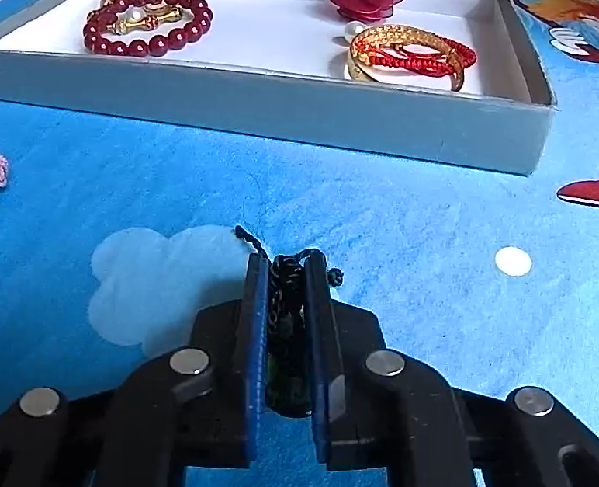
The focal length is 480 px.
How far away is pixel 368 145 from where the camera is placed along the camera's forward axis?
0.180m

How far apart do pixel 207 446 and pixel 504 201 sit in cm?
14.0

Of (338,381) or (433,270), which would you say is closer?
(338,381)

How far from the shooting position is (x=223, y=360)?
8.3 cm

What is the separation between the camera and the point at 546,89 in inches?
6.42

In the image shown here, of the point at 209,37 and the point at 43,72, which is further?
the point at 209,37

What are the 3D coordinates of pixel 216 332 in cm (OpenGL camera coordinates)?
(-1.6, -1.8, -9.2)

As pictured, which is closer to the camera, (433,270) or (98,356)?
(98,356)

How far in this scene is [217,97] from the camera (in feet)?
0.588

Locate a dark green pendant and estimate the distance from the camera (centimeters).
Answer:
[284,377], 11.4 centimeters

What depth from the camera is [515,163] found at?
169 millimetres

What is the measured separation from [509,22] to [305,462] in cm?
24.3

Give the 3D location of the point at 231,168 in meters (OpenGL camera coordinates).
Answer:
(-0.026, 0.028, -0.179)

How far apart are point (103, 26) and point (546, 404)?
0.288 m

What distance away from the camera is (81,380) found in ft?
0.388

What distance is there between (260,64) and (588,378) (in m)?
0.202

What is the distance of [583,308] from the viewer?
0.132 metres

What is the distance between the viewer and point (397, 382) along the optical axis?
76 mm
